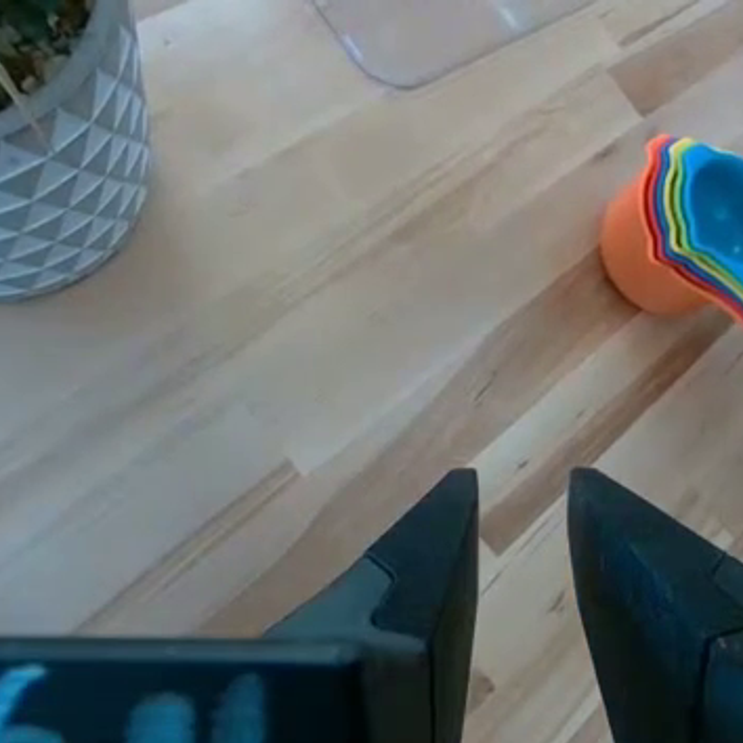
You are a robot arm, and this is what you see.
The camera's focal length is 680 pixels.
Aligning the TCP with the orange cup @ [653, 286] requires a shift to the right.
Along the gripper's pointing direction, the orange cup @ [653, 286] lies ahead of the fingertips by 25.5 centimetres.
